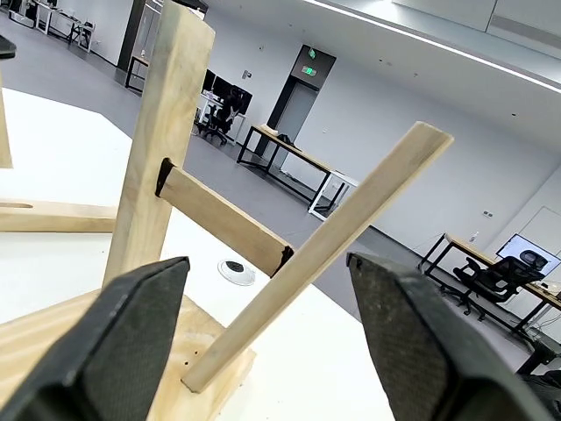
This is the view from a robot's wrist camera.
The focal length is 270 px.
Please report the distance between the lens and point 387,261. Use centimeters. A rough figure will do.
8cm
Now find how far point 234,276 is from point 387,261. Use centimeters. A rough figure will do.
31cm
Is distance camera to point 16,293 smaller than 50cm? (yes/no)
Yes
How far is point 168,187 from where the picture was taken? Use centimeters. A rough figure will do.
18cm
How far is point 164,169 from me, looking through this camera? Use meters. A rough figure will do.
0.18m
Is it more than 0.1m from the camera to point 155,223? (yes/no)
Yes
